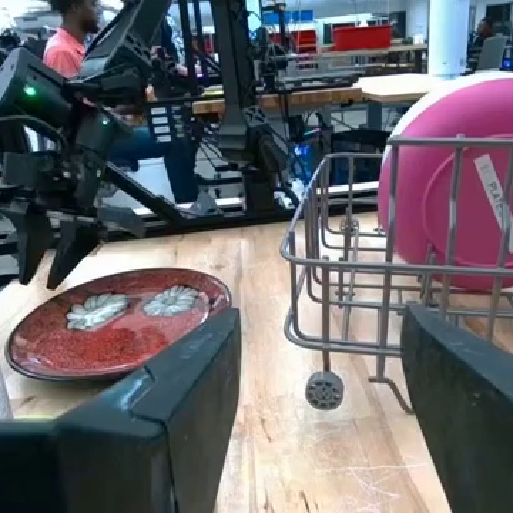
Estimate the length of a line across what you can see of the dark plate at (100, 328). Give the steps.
Physical size ≈ 21.2 cm
Opposite edges: (7, 361), (226, 288)
Apparent size = √((226 − 7)² + (361 − 288)²) = 231 px
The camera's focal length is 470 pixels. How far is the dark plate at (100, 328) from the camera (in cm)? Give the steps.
Distance = focal length × physical size ÷ apparent size = 470 × 21.2 ÷ 231 = 43.1 cm
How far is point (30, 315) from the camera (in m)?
0.47
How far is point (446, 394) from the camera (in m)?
0.09
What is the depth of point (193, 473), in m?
0.07
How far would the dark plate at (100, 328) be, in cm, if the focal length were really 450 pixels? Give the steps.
Distance = focal length × physical size ÷ apparent size = 450 × 21.2 ÷ 231 = 41.3 cm
